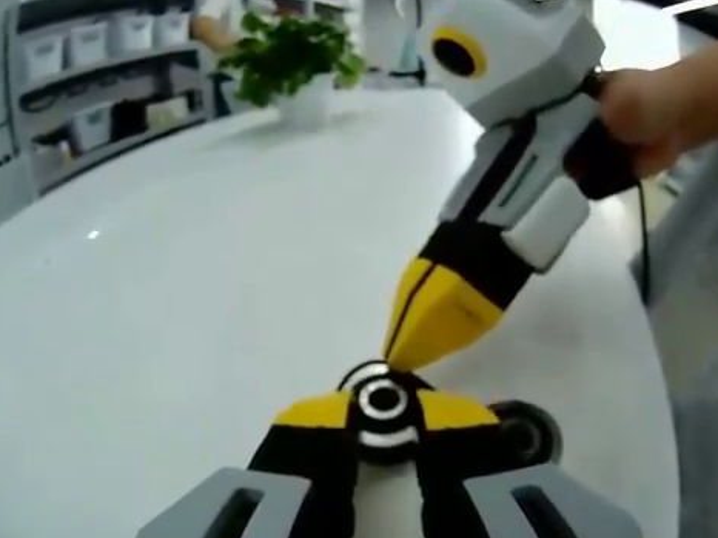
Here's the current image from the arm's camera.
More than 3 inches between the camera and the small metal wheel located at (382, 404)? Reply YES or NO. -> YES
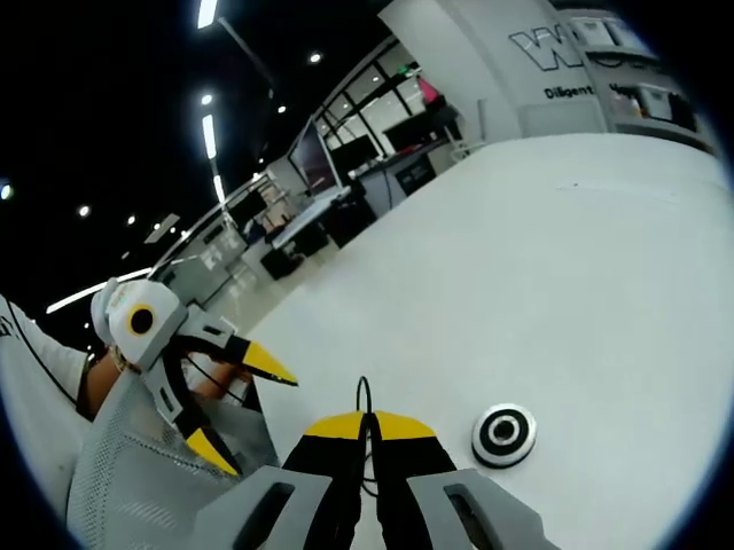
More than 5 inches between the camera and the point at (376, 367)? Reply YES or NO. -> YES
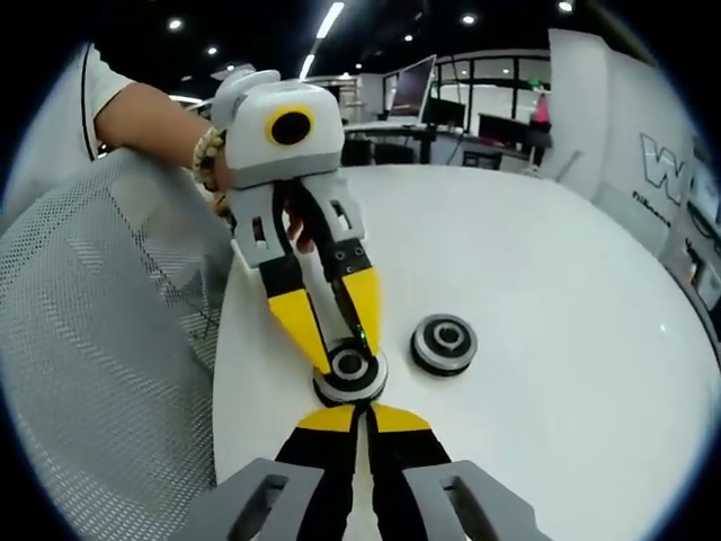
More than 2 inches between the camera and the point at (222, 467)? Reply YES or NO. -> YES
